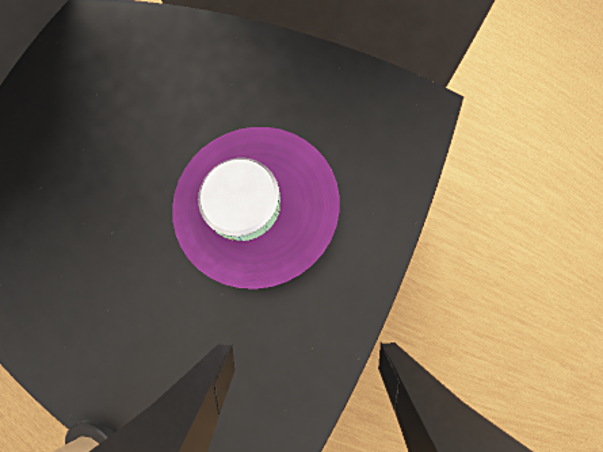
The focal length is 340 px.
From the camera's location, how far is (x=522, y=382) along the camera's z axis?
0.854 m

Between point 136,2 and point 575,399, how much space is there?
5.532ft

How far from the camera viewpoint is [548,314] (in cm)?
90.3

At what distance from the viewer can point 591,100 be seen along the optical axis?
3.648 ft

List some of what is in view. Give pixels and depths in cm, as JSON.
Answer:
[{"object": "can", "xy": [240, 199], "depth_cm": 33.8}, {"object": "plate", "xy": [292, 225], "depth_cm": 36.9}]

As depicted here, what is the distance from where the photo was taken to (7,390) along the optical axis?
0.859 m

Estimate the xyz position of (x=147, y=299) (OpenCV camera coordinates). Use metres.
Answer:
(-0.177, 0.084, 0.355)

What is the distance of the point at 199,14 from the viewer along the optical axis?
46.0 centimetres

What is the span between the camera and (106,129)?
1.350ft

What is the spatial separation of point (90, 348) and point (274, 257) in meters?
0.259

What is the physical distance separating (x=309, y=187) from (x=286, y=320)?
146 millimetres

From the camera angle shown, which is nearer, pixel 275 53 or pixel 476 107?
pixel 275 53

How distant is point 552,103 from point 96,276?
161.5cm

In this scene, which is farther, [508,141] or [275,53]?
[508,141]

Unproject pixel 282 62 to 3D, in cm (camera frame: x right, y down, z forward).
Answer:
(-2.6, -22.3, 42.8)

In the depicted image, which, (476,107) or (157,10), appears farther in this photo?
(476,107)

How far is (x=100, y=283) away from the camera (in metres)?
0.360

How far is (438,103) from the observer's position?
1.342 feet
